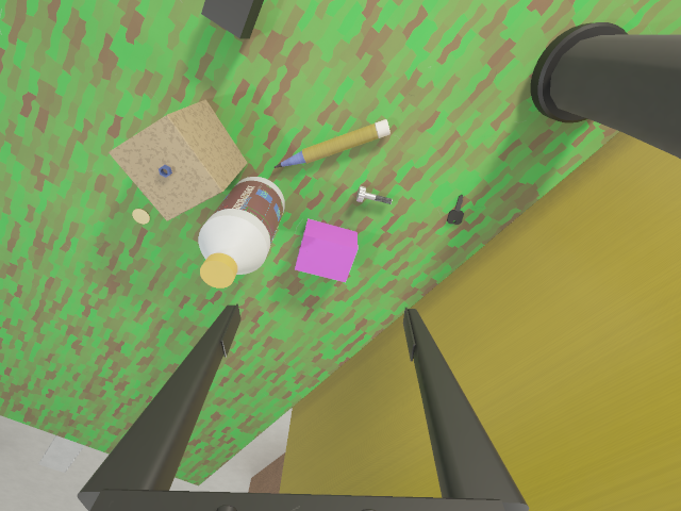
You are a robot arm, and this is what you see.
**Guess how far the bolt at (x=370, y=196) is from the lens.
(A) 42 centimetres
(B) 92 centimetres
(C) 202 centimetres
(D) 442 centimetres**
(A)

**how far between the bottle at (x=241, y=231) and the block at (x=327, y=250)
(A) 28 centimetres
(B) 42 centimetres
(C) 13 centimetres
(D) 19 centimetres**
(C)

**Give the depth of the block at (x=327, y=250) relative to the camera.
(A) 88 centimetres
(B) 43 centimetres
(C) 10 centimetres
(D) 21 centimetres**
(B)

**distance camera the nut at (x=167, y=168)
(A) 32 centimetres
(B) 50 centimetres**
(A)

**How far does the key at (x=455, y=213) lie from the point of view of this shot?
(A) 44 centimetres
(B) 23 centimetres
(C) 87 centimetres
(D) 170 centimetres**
(A)

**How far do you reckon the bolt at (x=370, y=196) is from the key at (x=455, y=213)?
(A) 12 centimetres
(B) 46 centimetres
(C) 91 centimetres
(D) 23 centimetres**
(A)

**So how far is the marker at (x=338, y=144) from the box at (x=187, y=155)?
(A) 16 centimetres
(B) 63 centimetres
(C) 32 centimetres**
(A)

